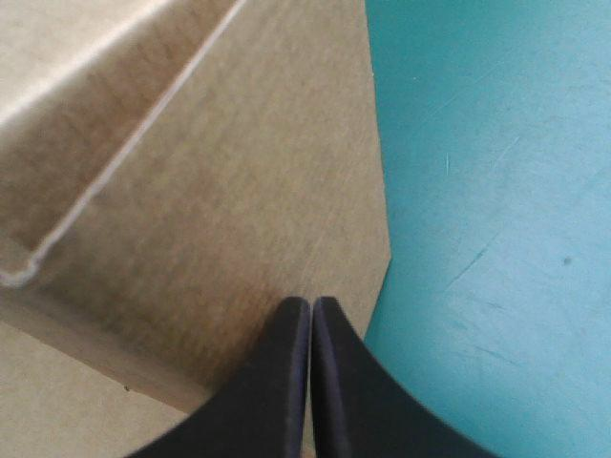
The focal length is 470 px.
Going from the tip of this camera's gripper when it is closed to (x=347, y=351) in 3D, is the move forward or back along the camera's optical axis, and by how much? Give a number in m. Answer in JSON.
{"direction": "back", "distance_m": 0.032}

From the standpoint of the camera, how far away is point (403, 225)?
0.836ft

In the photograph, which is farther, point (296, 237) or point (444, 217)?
point (444, 217)

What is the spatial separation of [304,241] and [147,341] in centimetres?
5.4

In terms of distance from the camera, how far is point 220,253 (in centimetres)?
8.9

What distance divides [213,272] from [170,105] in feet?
0.11

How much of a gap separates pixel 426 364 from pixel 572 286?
76 mm

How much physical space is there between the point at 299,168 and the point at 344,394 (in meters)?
0.05

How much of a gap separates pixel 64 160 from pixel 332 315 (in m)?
0.07

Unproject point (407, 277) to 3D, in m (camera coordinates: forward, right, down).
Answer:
(0.244, 0.053, 0.036)

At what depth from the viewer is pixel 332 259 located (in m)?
0.15

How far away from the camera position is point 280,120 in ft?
0.32

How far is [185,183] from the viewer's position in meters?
0.08

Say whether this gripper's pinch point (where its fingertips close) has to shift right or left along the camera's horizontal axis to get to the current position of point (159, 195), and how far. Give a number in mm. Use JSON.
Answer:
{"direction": "left", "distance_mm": 23}

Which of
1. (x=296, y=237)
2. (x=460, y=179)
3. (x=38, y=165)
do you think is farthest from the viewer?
(x=460, y=179)

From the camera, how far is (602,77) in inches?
9.82

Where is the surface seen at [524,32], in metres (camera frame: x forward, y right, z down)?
(0.274, 0.127, -0.100)

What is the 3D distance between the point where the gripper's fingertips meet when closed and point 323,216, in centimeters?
3.2

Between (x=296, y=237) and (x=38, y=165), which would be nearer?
(x=38, y=165)

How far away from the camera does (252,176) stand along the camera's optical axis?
3.65 inches

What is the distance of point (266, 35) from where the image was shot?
0.279ft

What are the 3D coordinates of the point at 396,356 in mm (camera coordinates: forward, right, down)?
(232, 45, 73)

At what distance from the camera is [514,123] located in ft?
0.84

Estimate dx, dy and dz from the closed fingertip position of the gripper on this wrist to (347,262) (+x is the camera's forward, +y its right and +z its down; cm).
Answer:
(4.6, 1.4, -1.2)

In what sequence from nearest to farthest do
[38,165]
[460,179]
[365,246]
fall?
1. [38,165]
2. [365,246]
3. [460,179]

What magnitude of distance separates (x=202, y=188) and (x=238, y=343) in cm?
4.1
